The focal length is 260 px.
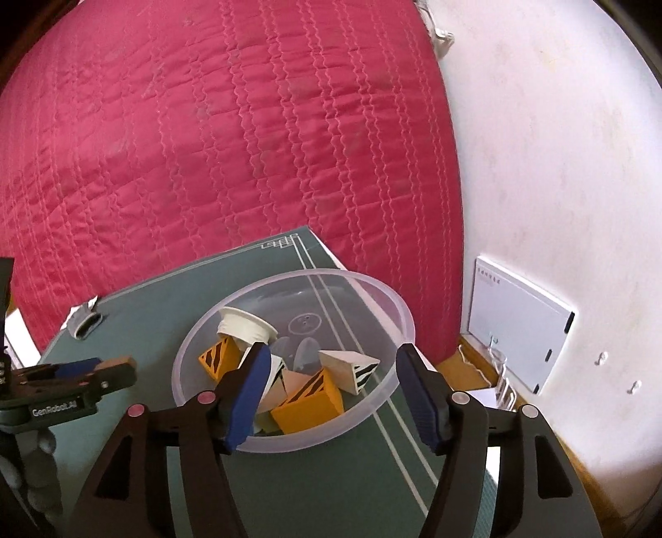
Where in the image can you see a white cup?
(244, 325)

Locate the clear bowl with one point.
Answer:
[389, 298]

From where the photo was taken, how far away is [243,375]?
8.7cm

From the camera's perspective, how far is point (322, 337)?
25.3cm

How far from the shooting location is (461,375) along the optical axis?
901mm

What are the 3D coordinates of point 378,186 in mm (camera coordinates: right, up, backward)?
(120, 244, -625)

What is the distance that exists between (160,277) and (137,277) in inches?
3.87

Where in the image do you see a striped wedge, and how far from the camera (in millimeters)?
(350, 368), 170 millimeters

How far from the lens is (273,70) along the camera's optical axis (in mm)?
442

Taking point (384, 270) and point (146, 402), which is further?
point (384, 270)

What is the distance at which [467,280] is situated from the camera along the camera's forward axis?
0.83 metres

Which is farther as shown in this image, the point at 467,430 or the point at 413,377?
the point at 413,377

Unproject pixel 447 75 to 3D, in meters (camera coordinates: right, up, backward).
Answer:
(0.351, 0.621, -0.525)

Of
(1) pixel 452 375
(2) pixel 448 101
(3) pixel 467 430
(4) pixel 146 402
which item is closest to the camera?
(3) pixel 467 430

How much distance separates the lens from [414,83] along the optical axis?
0.53 meters

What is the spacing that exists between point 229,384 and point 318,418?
8.8cm

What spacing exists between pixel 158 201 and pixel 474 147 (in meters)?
0.87

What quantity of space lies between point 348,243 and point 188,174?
0.44 meters

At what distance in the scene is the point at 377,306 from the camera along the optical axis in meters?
0.28

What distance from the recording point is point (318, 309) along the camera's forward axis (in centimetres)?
29.5
